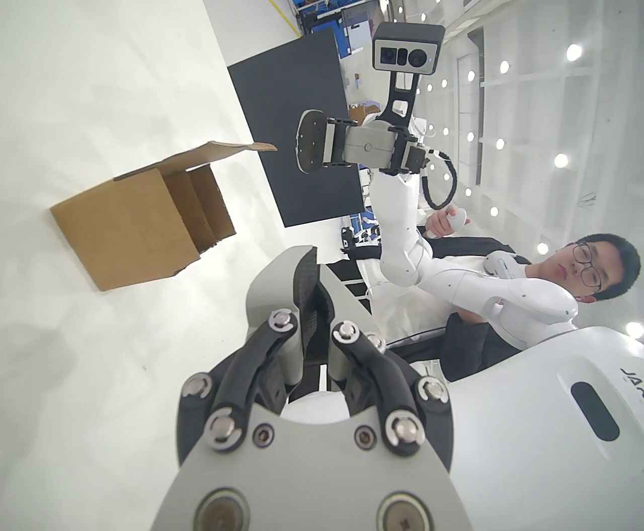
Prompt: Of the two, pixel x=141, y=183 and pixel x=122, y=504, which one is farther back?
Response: pixel x=122, y=504

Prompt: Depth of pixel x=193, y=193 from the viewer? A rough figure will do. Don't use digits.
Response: nine inches

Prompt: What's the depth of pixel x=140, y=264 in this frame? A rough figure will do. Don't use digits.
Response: seven inches

